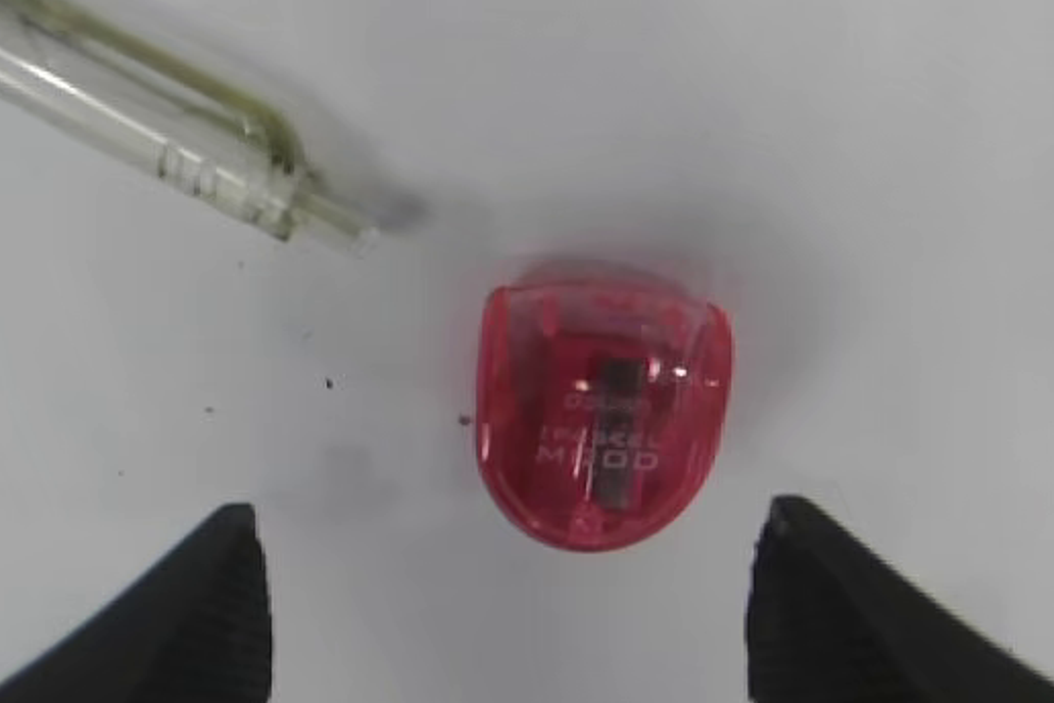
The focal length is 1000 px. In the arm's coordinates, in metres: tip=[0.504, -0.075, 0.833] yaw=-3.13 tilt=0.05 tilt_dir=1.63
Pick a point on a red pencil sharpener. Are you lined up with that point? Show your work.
Red pencil sharpener: at (605, 401)
Going straight down, the gripper lands at: (501, 416)
Offset right in the picture ≈ 0.015 m
Offset up in the picture ≈ 0.002 m
Picture right, in the arm's axes = (cos(yaw), sin(yaw)) = (cos(-3.13), sin(-3.13)) = (-1.000, -0.012)
Picture up, in the arm's axes = (-sin(yaw), cos(yaw)) = (0.012, -1.000)
Move = offset right · picture right + offset up · picture up = 0.015 · (-1.000, -0.012) + 0.002 · (0.012, -1.000) = (-0.015, -0.002) m
New position = tip + move = (0.504, -0.075) + (-0.015, -0.002) = (0.489, -0.077) m
Distance to move = √((-0.015)² + (-0.002)²) = 0.015 m
Lined up (within 0.02 m)? 0.015 < 0.02, so yes
